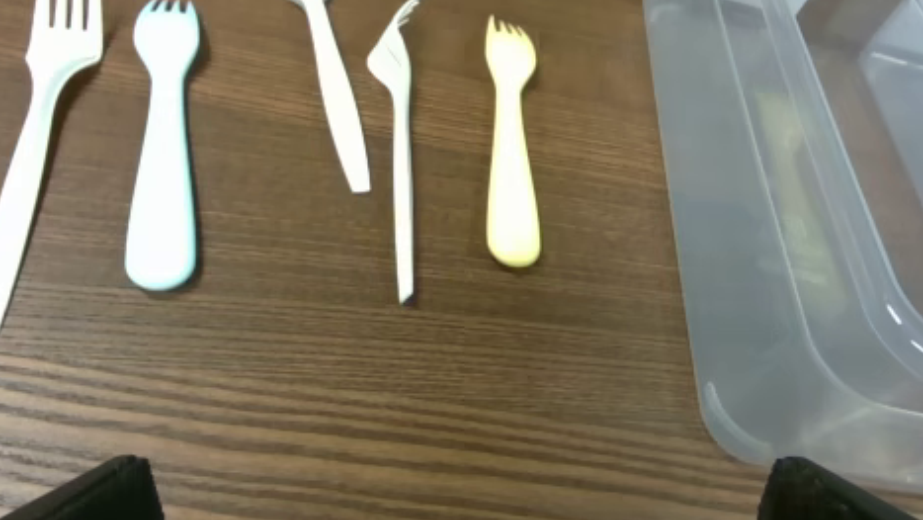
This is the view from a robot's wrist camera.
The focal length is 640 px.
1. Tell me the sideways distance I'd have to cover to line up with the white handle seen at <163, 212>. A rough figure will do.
left 11 cm
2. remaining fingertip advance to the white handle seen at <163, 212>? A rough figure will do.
around 14 cm
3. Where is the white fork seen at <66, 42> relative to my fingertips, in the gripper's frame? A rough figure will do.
left 16 cm, up 4 cm, forward 20 cm
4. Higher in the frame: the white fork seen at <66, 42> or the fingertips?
the white fork seen at <66, 42>
